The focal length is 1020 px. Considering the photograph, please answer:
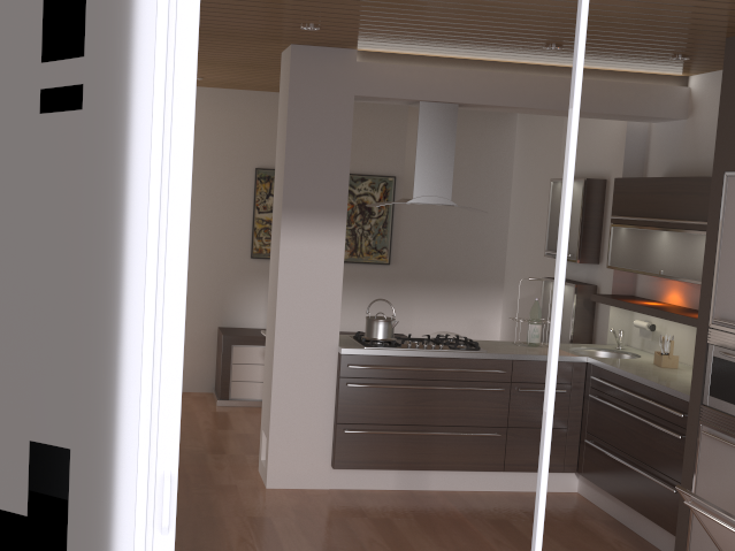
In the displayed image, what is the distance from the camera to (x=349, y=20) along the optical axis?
5144mm

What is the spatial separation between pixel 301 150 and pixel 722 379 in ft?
8.75

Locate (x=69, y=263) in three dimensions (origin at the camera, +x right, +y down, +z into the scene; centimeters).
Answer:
(-76, -3, 255)

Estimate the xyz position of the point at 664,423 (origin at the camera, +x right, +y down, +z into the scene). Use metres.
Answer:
(1.59, 0.80, 5.63)

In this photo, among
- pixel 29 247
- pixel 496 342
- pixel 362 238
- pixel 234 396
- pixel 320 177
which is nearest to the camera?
pixel 29 247

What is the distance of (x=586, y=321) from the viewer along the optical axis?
7423 mm

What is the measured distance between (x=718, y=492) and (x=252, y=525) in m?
2.39

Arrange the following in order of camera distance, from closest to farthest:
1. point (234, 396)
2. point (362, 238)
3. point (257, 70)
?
point (257, 70) < point (234, 396) < point (362, 238)

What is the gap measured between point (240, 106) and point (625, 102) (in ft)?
11.9

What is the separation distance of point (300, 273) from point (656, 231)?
7.09ft

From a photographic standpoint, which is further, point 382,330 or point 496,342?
point 496,342

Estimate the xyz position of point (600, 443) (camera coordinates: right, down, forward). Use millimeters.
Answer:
(1417, 1025, 6333)

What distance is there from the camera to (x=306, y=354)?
624cm

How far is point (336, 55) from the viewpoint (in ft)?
20.1

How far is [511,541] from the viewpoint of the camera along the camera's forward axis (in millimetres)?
5637

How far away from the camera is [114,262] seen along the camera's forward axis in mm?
2573

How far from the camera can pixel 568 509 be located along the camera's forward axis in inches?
250

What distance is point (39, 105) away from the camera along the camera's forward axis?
250cm

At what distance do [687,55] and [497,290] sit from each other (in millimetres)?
4057

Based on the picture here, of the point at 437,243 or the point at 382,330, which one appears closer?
the point at 382,330

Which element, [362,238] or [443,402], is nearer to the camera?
[443,402]

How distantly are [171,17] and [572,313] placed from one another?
5286 mm

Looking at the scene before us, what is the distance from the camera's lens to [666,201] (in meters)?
6.22
